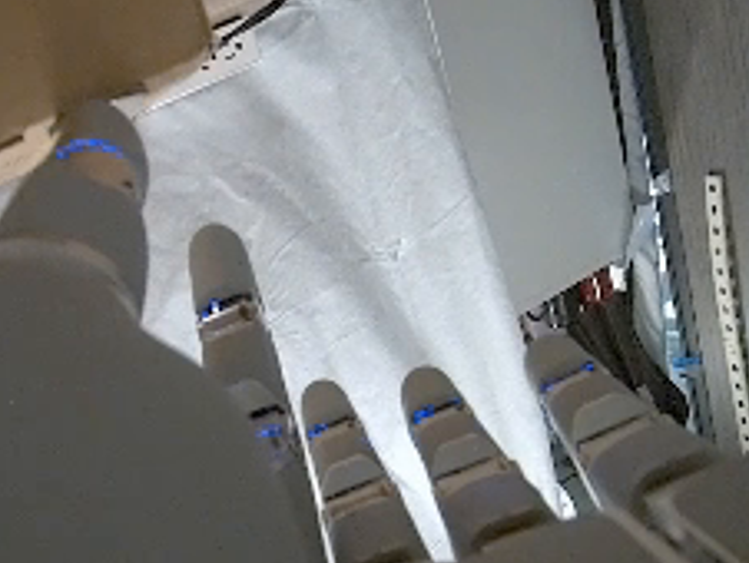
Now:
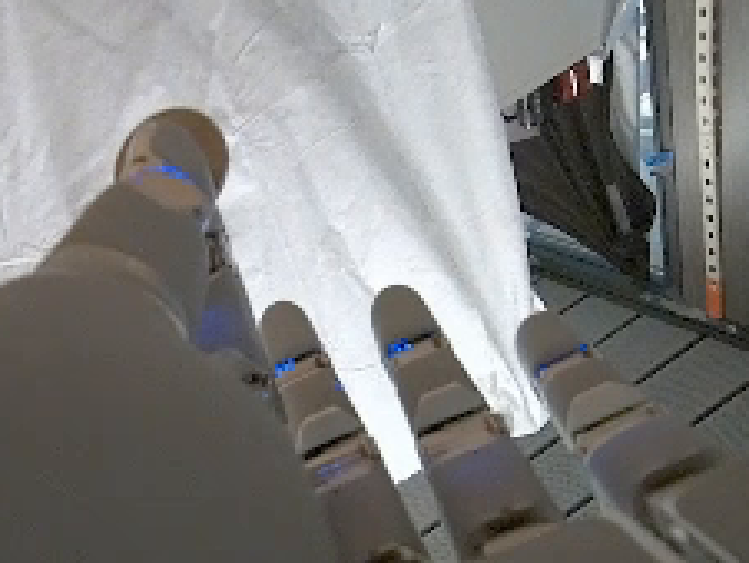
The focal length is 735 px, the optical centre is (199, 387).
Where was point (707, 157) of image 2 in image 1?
[734, 362]
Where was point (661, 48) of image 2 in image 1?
[679, 260]
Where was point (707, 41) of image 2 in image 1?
[723, 256]
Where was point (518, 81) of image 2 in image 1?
[540, 286]
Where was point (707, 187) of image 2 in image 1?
[737, 390]
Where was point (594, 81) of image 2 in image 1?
[617, 287]
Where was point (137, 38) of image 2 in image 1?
[182, 243]
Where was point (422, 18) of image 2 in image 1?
[440, 233]
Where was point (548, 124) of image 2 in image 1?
[574, 324]
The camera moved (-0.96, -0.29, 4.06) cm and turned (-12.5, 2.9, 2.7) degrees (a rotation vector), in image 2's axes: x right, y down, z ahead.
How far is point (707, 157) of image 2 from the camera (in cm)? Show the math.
Match in image 1: (734, 362)
Lens distortion: small, but non-square pixels can throw off triangulation
Estimated depth ≈ 172.7 cm
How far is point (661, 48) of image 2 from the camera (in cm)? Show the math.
Match in image 1: (679, 260)
Lens distortion: small, but non-square pixels can throw off triangulation
Estimated depth ≈ 169.1 cm
